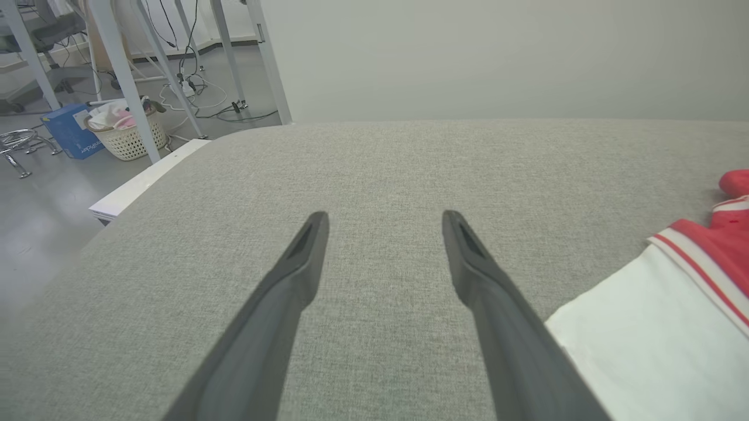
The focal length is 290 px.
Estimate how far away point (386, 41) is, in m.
0.548
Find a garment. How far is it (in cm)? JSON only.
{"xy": [651, 332], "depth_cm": 14.9}
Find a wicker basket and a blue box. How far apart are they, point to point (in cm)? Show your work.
Wicker basket: at (120, 141), depth ≈ 108.0 cm
Blue box: at (79, 142), depth ≈ 117.0 cm
Offset across the image ≈ 28.0 cm
Depth offset = 117.0 − 108.0 = 9.0 cm
Straight-line distance = √(offset across the image² + depth offset²) = √(28.0² + 9.0²) = 29.4 cm
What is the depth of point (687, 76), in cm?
49.5
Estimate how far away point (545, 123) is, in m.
0.356
